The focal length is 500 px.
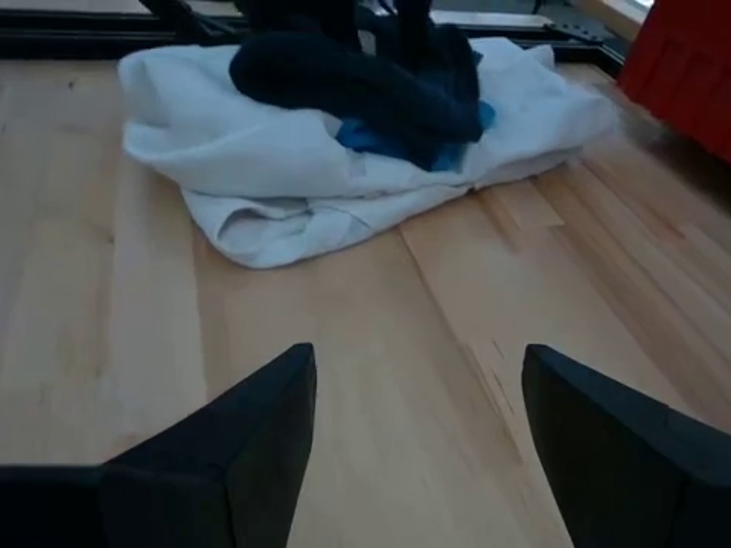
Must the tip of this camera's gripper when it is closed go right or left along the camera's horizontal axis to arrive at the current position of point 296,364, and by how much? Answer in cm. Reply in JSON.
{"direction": "left", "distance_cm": 2.5}

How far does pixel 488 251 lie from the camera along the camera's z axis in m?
0.341

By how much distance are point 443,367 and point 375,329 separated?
43mm

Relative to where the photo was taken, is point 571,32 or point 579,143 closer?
point 579,143

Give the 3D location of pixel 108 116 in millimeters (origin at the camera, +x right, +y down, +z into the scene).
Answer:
(-209, -128, 404)

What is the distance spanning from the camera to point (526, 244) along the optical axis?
35.3cm

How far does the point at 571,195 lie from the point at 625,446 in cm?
37.8

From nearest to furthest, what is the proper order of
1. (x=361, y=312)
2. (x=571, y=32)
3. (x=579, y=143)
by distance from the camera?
1. (x=361, y=312)
2. (x=579, y=143)
3. (x=571, y=32)

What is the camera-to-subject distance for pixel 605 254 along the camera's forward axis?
35.6cm

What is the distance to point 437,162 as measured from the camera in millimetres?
345

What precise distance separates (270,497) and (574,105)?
1.300 feet

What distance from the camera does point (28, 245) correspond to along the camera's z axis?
29.2 centimetres

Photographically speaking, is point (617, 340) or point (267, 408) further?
point (617, 340)

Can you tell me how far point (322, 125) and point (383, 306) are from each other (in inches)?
4.60

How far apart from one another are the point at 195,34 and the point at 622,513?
1.775 ft

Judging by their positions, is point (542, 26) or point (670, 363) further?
point (542, 26)

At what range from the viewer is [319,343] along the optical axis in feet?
0.880

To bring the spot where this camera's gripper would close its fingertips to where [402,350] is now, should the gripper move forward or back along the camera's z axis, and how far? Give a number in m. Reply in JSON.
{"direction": "forward", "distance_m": 0.162}

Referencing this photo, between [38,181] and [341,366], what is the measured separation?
9.77 inches

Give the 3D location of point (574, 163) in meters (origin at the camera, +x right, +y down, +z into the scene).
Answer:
(0.191, -0.101, 0.447)

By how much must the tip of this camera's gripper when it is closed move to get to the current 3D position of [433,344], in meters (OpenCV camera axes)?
(0.026, 0.021, 0.168)

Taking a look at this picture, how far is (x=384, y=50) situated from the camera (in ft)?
1.228

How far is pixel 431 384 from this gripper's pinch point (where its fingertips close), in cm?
15.5

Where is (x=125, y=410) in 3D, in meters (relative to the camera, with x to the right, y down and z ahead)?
(-0.110, 0.063, 0.227)

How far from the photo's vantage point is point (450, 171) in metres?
0.349

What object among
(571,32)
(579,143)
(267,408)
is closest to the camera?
(267,408)

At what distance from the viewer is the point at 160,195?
34.1 cm
